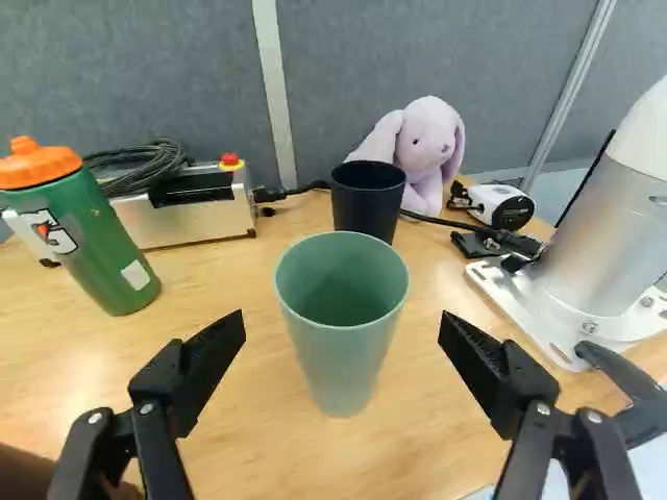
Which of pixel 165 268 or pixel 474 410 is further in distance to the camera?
pixel 165 268

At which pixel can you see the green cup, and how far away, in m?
[344,345], 0.138 m

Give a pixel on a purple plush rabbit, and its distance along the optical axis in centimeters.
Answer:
(424,146), 42.7 centimeters

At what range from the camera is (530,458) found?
8.4cm

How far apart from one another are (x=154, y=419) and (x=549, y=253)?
435 mm

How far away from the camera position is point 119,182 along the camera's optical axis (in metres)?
0.350

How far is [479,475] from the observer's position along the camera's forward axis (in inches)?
8.23

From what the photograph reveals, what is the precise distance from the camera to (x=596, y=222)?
272 millimetres

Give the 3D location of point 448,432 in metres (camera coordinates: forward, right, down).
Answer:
(0.233, 0.101, 0.162)

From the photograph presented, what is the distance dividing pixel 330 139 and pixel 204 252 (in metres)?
0.378

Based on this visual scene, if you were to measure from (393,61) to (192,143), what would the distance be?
45.8cm

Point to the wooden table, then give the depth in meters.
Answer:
(281,458), 0.217 meters

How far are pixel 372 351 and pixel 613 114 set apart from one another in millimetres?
1300

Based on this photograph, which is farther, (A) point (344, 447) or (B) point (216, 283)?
(B) point (216, 283)

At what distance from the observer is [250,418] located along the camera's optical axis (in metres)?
0.240

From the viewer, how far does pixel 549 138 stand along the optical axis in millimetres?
798

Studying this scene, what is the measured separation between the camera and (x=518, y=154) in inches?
32.43

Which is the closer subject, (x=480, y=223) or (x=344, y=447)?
(x=344, y=447)

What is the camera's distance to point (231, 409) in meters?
0.246

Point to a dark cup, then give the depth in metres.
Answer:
[367, 197], 0.254 metres

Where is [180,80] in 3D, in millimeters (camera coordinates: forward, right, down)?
(443, -291, -326)
